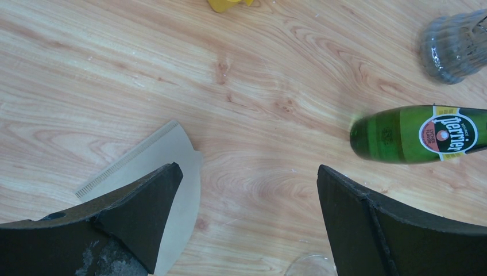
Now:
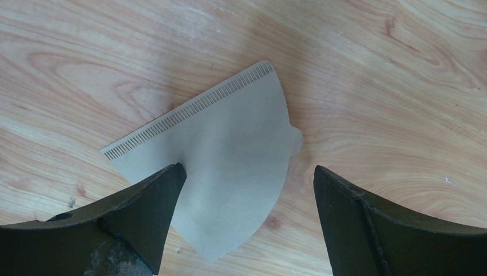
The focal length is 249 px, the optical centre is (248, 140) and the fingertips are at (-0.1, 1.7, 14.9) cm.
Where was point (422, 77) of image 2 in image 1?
[254, 117]
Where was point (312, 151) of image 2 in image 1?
[213, 166]
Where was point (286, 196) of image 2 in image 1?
[205, 200]
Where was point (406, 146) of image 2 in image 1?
[262, 154]
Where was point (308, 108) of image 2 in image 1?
[202, 141]
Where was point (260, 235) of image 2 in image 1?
[195, 238]
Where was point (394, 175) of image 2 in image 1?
[264, 172]
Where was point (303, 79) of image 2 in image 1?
[195, 126]
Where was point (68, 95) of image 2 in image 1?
[57, 154]
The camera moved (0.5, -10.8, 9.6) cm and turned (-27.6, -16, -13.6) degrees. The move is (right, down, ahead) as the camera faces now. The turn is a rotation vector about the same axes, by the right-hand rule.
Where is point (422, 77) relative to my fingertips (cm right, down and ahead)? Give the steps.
In image 1: (254, 117)
Lens distortion: small
Corrected for the turn = (254, 117) rotated by (27.6, 16, 13.6) degrees = (359, -14)
Shift in y = -14 - 77 = -91 px
Pixels from centre = -14 - 140 = -154 px
Depth = (focal length × move down - pixels from centre × move ahead) / shift = (249 × (-10.8) - (-154) × 9.6) / (-91) = (-2689.2 - (-1478.4)) / (-91) = -1210.8 / (-91) = 13.3 cm
Right of the camera ≈ 9.5 cm
Down from the camera ≈ -3.4 cm
From the fingertips = (right, down, depth) - fingertips = (9.5, -3.4, 13.3) - (-0.1, 1.7, 14.9) = (9.6, -5.1, -1.6) cm
Between the fingers? no
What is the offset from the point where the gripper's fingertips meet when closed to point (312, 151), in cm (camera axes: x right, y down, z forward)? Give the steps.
In image 1: (213, 166)
Lens distortion: small
Corrected for the turn = (213, 166) rotated by (27.6, 16, 13.6) degrees = (294, 40)
Shift in y = 40 - 151 = -111 px
Pixels from centre = 40 - 140 = -100 px
Depth = (focal length × move down - pixels from centre × move ahead) / shift = (249 × (-10.8) - (-100) × 9.6) / (-111) = (-2689.2 - (-960)) / (-111) = -1729.2 / (-111) = 15.6 cm
Right of the camera = (x - centre x) × depth / focal length = (312 - 248) × 15.6 / 249 = 4.0 cm
Down from the camera = (y - centre y) × depth / focal length = (151 - 140) × 15.6 / 249 = 0.7 cm
From the fingertips = (right, down, depth) - fingertips = (4.0, 0.7, 15.6) - (-0.1, 1.7, 14.9) = (4.1, -1.0, 0.7) cm
Between the fingers? maybe
